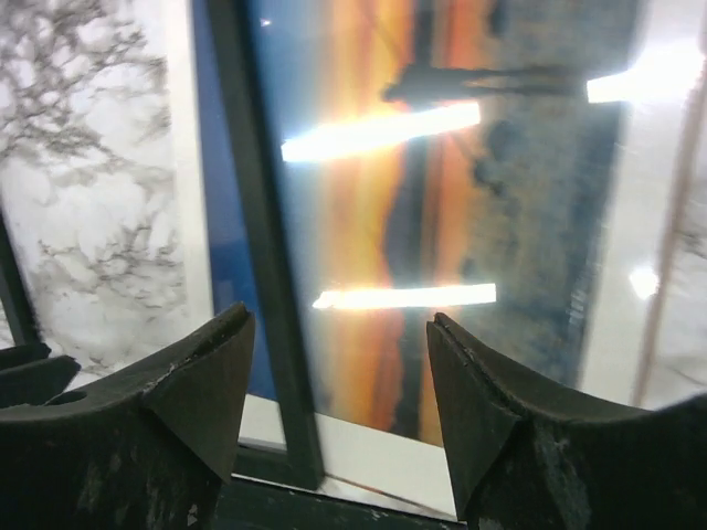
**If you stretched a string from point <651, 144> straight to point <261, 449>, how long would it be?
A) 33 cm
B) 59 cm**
A)

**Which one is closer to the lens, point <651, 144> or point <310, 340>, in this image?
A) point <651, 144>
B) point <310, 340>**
A)

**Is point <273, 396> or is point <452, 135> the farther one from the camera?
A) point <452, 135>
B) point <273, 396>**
B)

